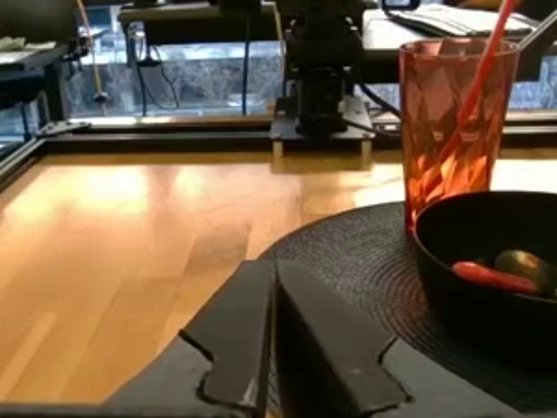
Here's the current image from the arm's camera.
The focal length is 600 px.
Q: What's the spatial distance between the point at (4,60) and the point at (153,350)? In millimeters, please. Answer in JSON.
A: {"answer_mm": 1805}
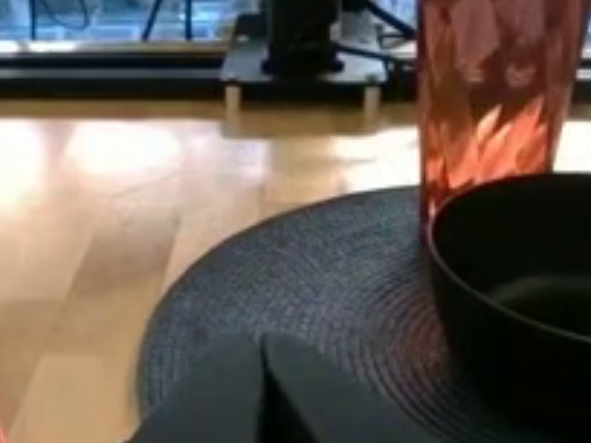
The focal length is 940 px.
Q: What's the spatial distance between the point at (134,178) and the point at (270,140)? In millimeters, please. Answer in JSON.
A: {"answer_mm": 112}
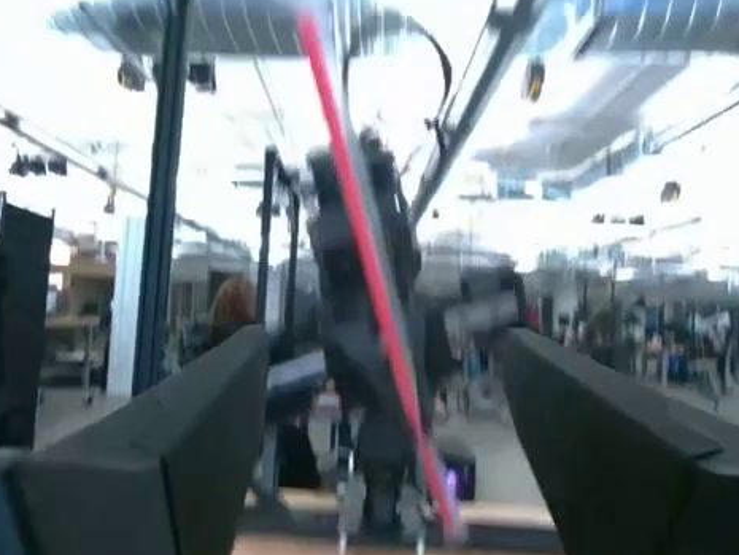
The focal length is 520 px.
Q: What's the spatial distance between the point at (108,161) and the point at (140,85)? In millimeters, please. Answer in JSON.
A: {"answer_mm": 1358}
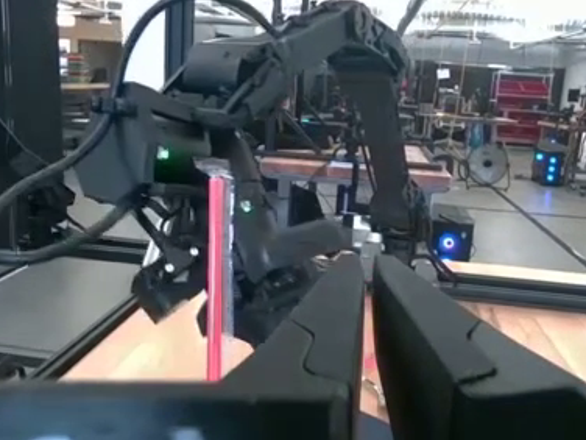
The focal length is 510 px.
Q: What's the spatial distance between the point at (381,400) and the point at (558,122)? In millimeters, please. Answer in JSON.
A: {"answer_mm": 5069}
